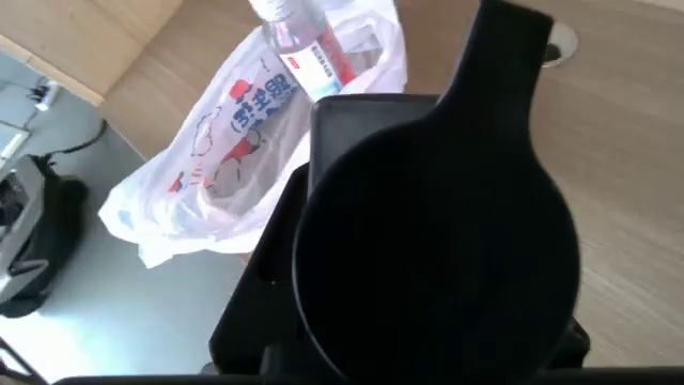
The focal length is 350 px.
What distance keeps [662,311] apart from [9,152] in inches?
104.01

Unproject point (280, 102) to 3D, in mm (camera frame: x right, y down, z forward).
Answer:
(-84, -122, 474)

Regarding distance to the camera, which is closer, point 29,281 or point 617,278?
point 617,278

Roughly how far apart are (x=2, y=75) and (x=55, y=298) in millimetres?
1448

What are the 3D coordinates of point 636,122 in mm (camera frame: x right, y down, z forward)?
(275, -65, 324)

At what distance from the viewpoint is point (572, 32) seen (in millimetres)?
373

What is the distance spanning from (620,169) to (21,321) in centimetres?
211.1

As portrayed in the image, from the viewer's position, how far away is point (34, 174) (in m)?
1.48

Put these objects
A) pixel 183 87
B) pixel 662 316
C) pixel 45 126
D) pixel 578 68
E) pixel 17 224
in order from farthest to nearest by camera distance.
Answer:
pixel 45 126, pixel 17 224, pixel 183 87, pixel 578 68, pixel 662 316

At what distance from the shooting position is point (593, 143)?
0.33 meters

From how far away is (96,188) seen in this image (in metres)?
1.56

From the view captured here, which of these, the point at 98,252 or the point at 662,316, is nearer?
the point at 662,316

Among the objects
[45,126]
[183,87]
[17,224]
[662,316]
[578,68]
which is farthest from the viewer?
[45,126]

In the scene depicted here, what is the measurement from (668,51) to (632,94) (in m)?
0.05

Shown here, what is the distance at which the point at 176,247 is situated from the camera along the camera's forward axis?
0.34 meters

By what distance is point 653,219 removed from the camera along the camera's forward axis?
295 mm

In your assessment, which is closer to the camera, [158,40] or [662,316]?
[662,316]

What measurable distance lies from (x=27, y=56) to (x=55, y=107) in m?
1.77

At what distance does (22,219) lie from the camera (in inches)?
55.31

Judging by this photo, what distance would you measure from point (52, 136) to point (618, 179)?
92.40 inches

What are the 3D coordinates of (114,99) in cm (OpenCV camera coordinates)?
(-40.0, -16.2, 60.6)

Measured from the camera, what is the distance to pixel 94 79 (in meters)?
0.61

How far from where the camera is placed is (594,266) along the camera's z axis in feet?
0.97
